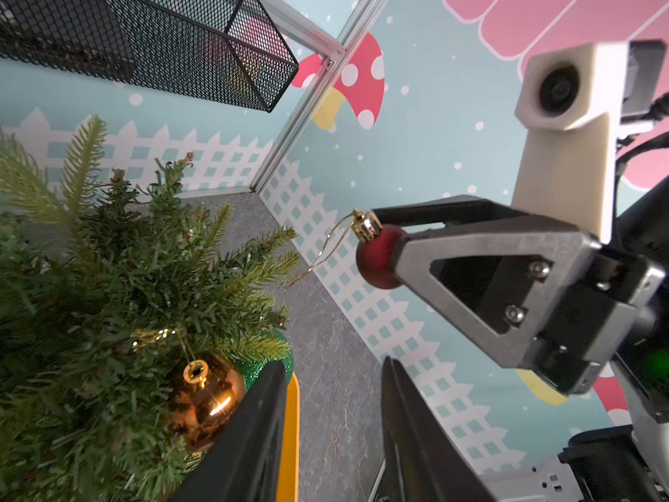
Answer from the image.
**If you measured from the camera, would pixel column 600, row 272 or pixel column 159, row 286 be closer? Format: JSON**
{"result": "pixel column 600, row 272"}

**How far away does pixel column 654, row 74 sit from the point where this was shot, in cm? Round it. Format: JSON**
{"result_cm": 12}

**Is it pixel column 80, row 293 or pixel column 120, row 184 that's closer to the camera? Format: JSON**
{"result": "pixel column 80, row 293"}

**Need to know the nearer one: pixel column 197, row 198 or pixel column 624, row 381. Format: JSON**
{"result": "pixel column 624, row 381"}

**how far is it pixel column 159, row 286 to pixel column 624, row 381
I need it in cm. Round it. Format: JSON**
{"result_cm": 28}

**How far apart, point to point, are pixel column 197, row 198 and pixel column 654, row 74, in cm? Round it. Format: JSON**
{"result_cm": 78}

